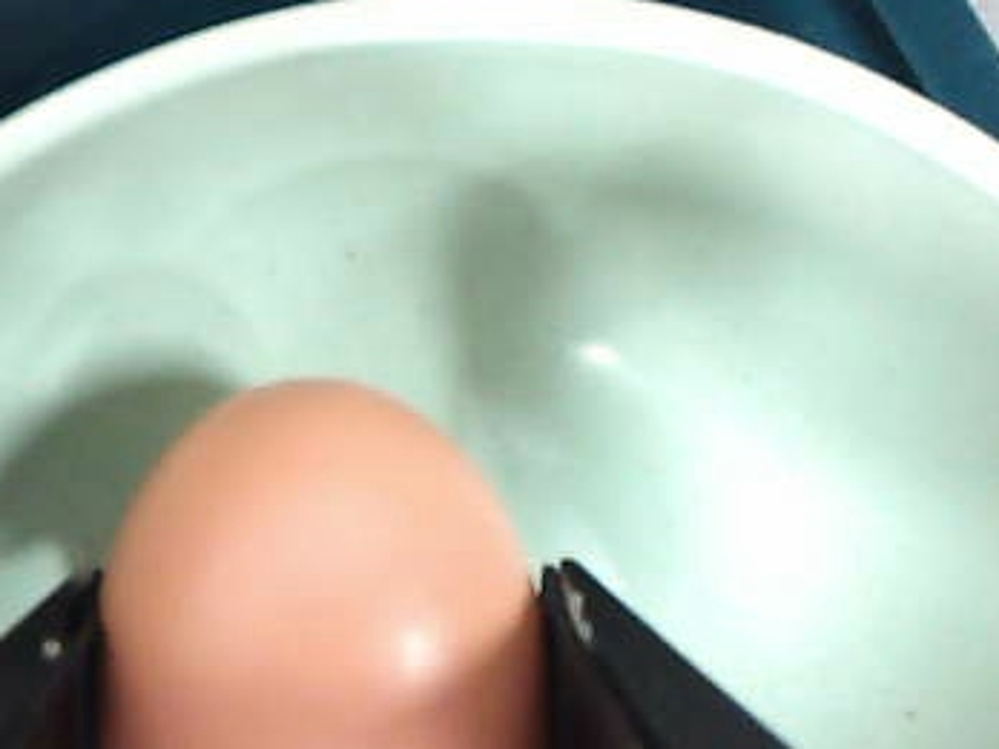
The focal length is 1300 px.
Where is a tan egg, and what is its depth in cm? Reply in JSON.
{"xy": [328, 684], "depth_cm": 10.2}
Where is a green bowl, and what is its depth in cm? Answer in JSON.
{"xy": [779, 354], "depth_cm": 13.4}
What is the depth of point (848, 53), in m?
0.152
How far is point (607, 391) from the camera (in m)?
0.147
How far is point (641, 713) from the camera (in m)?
0.096
